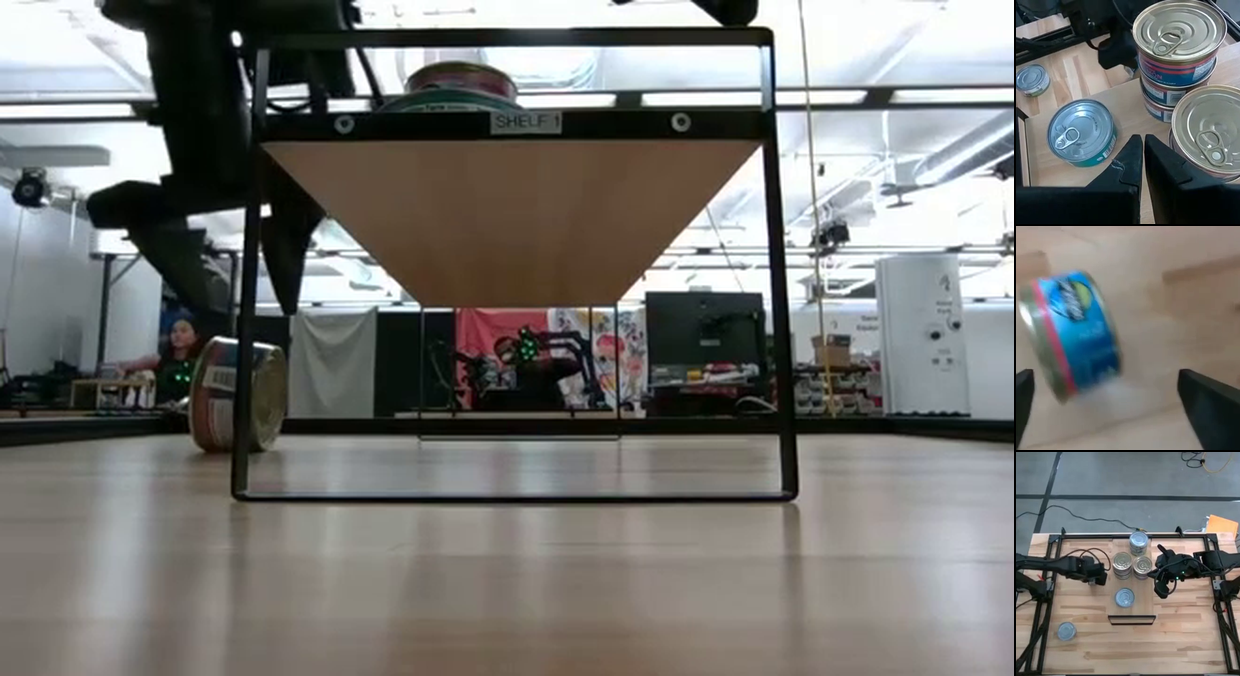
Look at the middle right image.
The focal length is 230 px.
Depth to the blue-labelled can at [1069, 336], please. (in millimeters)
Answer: Roughly 119 mm from the viewpoint.
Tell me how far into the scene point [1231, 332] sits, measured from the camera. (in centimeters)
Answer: Roughly 23.2 cm.
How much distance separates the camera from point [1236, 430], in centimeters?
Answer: I'd say 7.6 cm.
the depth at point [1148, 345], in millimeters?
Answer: 214 mm or so.
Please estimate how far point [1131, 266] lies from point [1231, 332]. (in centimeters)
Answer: About 11.0 cm.
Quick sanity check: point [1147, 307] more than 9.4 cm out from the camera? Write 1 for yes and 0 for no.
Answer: 1
